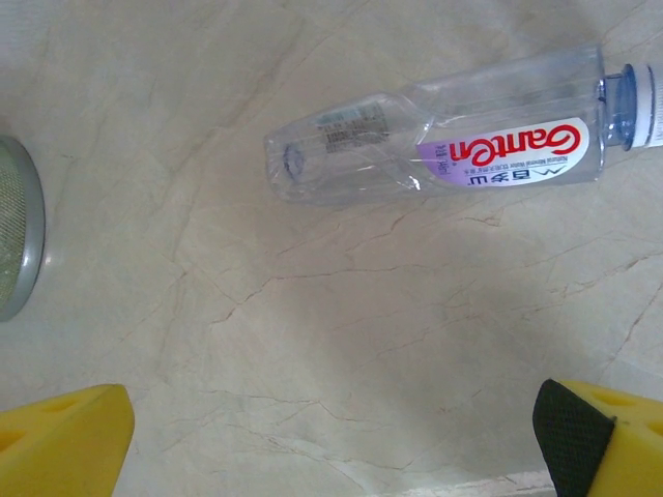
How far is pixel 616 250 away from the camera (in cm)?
18.6

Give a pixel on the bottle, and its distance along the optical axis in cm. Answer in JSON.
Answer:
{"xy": [445, 145], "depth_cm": 17.3}

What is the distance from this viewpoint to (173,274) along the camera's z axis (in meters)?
0.323

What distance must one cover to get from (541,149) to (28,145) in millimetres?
492

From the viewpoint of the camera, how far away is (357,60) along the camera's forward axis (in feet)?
0.818

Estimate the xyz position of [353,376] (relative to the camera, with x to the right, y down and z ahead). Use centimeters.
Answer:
(1.7, 7.7, 24.8)

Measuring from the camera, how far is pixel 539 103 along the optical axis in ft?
0.517

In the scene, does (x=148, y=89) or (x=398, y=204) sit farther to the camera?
(x=148, y=89)

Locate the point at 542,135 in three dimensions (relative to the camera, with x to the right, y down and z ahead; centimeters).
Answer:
(8.2, -4.4, 15.4)

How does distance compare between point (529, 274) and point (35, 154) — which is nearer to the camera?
point (529, 274)

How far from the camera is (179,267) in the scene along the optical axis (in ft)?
1.050

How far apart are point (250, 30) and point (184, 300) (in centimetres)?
20.7

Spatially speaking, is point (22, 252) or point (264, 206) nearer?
point (264, 206)

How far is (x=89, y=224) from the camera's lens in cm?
37.8

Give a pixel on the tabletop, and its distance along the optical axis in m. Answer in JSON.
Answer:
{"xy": [311, 352], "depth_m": 0.262}

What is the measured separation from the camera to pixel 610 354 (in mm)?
186

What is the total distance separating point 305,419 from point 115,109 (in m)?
0.310

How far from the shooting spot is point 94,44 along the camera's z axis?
378 mm

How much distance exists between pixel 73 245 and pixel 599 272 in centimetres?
42.4
